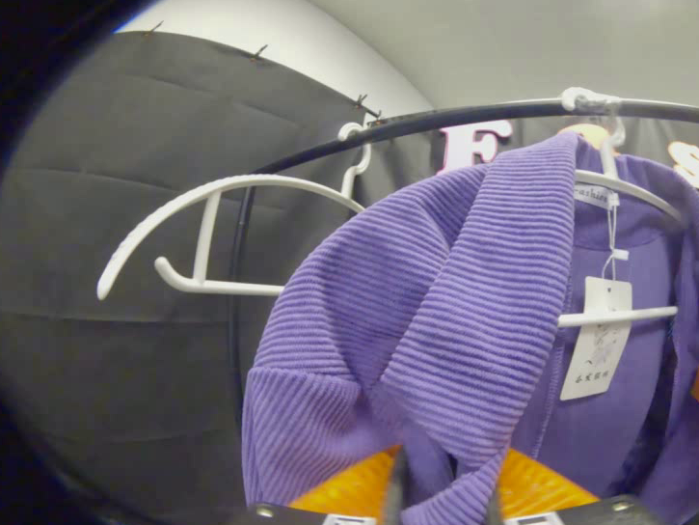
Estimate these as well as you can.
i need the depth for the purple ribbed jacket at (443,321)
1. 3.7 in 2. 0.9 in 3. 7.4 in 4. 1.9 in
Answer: 1
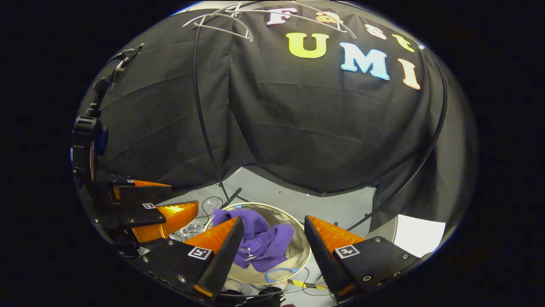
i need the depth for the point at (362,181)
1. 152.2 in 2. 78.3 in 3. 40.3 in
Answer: 3
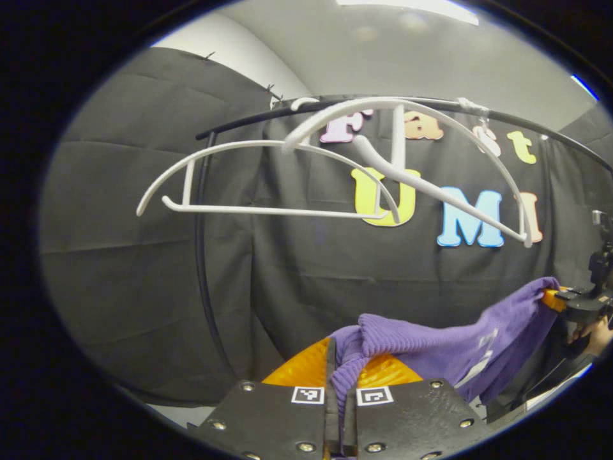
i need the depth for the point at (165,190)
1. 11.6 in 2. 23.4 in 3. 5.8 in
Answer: 2
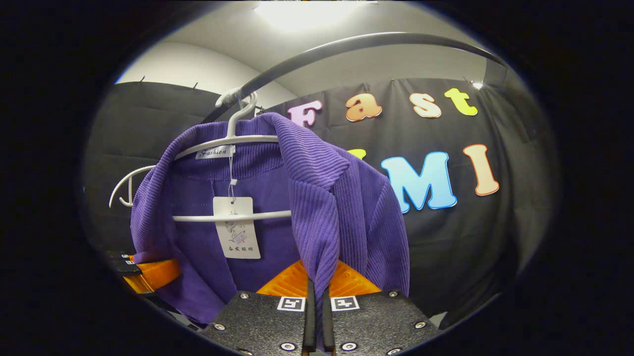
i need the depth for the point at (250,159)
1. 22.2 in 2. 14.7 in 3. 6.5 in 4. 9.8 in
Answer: 3
